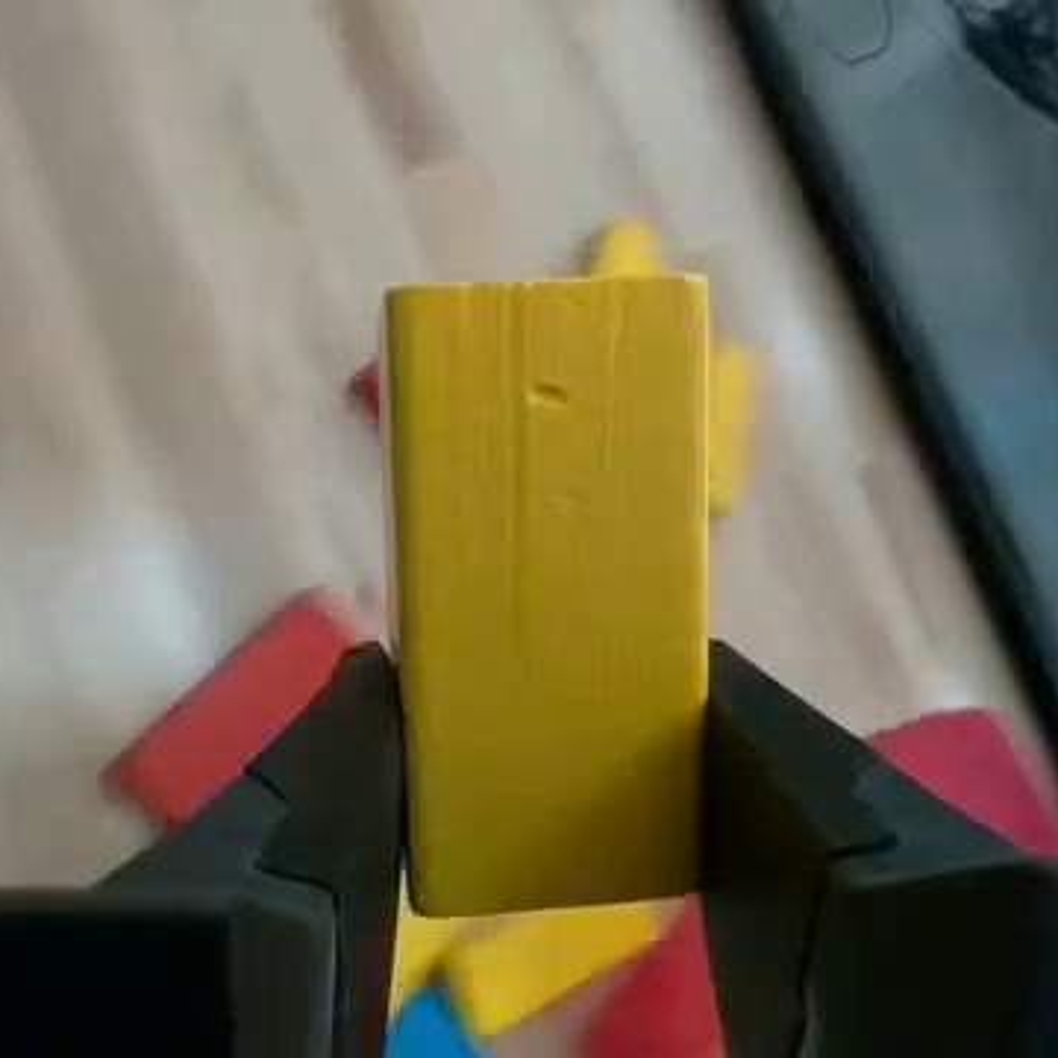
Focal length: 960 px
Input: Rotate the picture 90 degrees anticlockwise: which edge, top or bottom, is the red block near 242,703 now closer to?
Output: bottom
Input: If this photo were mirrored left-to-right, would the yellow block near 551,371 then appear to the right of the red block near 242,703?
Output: no
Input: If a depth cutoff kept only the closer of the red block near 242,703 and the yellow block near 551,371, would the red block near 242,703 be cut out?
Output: yes
